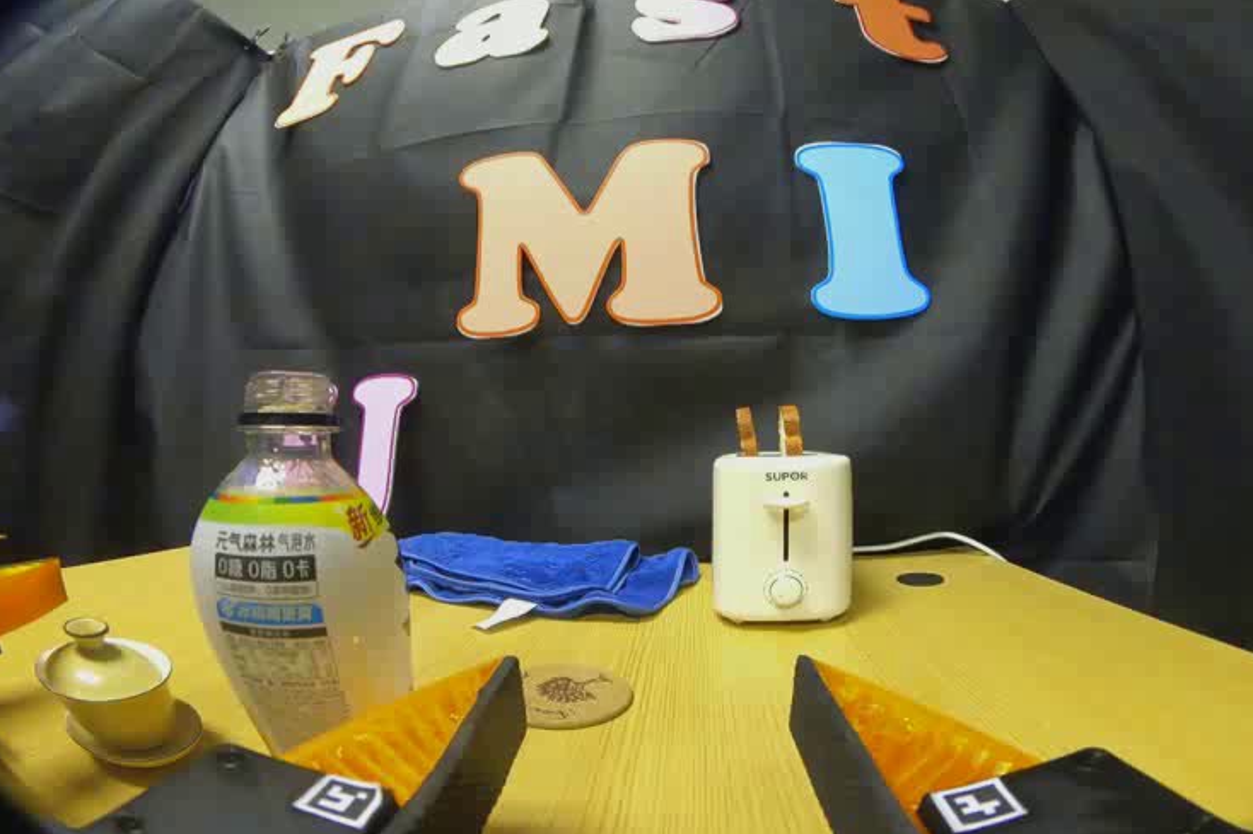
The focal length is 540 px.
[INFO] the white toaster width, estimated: 12.3 cm
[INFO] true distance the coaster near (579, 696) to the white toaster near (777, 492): 24.7 cm
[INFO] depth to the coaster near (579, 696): 33.3 cm
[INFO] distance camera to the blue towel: 58.4 cm
